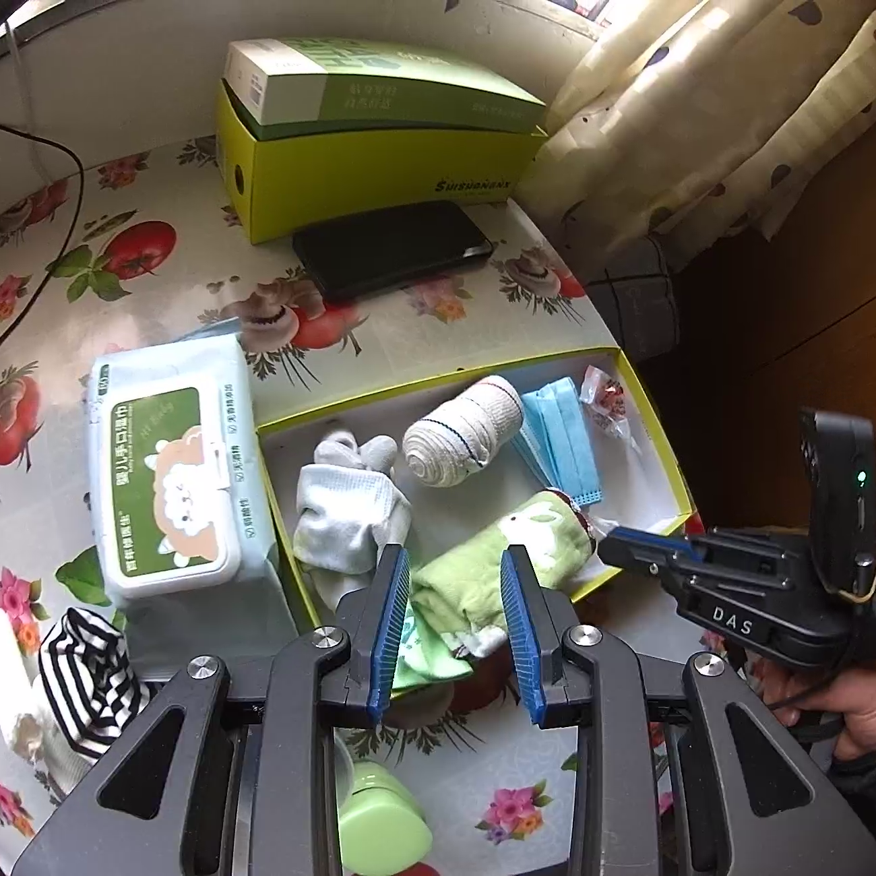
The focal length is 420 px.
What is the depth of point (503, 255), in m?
0.357
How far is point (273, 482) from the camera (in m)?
0.212
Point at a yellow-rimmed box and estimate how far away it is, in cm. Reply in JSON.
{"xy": [440, 389], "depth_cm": 25.1}
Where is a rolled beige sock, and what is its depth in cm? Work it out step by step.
Location: (461, 439)
Edge pixels: (445, 402), (486, 467)
Span in the image = sqrt((486 - 445)^2 + (467 - 402)^2) = 77 px
Physical span: about 4.3 cm
Depth = focal length * physical span / span in the image = 420 * 4.3 / 77 = 23.5 cm
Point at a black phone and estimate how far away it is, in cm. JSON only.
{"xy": [393, 248], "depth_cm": 30.0}
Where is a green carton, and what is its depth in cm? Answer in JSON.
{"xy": [372, 162], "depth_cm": 25.2}
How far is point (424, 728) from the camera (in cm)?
20.9
